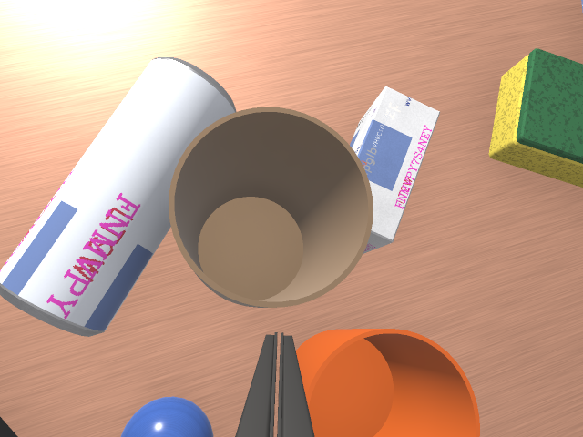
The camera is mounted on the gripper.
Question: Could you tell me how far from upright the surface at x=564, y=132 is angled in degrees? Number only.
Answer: 90

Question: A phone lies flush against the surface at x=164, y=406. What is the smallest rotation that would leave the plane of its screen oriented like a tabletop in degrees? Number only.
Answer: 67

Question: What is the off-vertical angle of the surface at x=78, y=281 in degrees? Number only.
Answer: 66

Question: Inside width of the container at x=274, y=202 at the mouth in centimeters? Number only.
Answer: 6.4

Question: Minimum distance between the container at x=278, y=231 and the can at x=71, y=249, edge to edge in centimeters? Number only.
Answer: 0.8

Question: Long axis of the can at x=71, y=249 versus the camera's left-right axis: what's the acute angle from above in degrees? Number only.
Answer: 62

